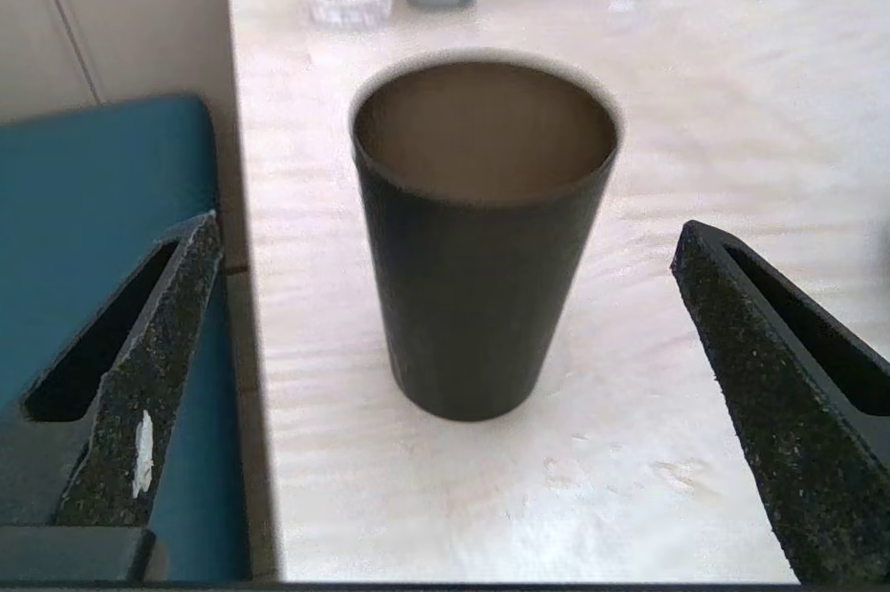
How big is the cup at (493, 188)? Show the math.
Physical size ≈ 12.0 cm
Endpoints: (471, 57), (529, 393)
Size in the image = √((529 − 471)² + (393 − 57)²) = 341 px
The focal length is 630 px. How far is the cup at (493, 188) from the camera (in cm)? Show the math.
Depth = focal length × physical size / size in the image = 630 × 12.0 / 341 = 22.2 cm
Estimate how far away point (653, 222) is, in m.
0.311
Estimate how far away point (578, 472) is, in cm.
21.6
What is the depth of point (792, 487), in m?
0.084
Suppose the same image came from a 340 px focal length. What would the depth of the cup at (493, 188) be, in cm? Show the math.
Depth = focal length × physical size / size in the image = 340 × 12.0 / 341 = 12.0 cm
